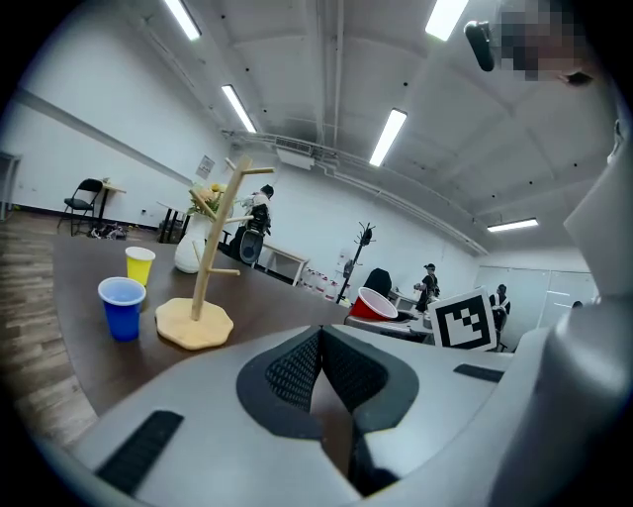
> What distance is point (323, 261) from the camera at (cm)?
Its depth is about 339.4 centimetres.
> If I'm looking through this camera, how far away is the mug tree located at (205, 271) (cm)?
Depth: 22.7 centimetres.
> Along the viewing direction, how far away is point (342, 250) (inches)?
That's 133.3 inches.
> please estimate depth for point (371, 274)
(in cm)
Point (371, 274) sits about 315.6 centimetres away.
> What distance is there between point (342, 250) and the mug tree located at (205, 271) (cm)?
roughly 325.5 centimetres
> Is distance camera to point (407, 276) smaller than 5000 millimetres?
Yes
